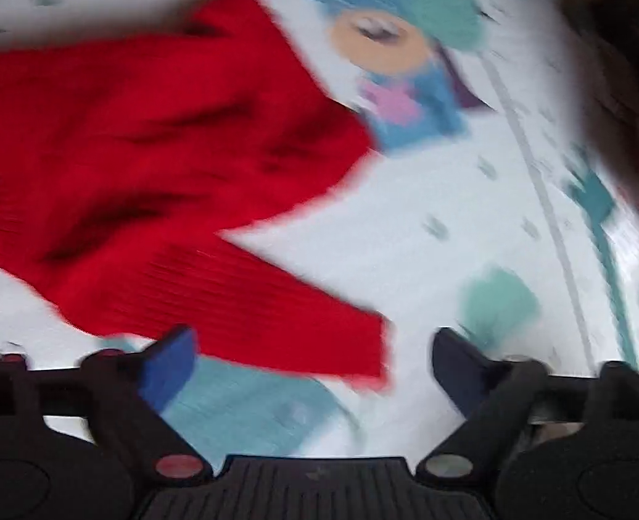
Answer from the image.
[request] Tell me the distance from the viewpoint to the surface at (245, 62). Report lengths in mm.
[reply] 389 millimeters
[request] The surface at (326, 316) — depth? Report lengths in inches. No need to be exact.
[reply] 17 inches
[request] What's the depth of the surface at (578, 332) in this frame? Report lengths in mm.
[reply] 647 millimeters
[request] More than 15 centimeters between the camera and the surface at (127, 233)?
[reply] Yes
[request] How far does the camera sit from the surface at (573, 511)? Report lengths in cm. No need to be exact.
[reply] 5 centimeters
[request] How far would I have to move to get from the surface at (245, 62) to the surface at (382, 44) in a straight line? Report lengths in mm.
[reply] 229 millimeters
